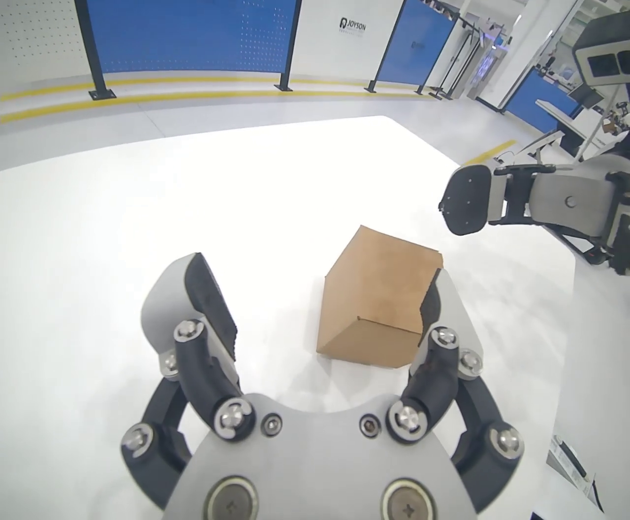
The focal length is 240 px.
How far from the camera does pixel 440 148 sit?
2544 millimetres

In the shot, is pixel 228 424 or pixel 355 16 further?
pixel 355 16

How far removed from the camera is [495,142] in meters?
3.44

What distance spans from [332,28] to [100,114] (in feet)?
6.97

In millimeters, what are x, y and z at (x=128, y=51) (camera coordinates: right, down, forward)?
(-1264, -1362, 1398)

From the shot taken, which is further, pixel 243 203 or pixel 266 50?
pixel 266 50

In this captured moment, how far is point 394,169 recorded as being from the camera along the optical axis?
47.5 cm

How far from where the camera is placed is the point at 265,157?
1.232 ft

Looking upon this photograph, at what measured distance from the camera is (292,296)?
240 mm

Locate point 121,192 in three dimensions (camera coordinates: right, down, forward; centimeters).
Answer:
(-22.8, -7.8, 25.8)

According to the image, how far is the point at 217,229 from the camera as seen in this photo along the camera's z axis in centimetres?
26.5

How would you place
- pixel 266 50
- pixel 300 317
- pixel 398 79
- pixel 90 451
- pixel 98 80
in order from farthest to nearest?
pixel 398 79 > pixel 266 50 > pixel 98 80 > pixel 300 317 > pixel 90 451

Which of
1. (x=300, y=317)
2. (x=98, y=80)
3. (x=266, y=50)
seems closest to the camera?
(x=300, y=317)

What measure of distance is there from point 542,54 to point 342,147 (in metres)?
6.69

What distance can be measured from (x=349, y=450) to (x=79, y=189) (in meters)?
0.36

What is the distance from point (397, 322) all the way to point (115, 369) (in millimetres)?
203

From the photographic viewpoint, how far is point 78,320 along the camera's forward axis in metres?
0.17

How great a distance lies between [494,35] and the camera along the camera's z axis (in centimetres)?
389.5

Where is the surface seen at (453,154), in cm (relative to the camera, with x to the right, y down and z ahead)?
(144.5, -116.2, 254.2)

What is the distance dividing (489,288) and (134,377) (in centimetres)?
41.7

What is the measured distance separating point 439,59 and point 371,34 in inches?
71.51

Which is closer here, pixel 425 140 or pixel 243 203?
pixel 243 203

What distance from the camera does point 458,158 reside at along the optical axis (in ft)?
8.26
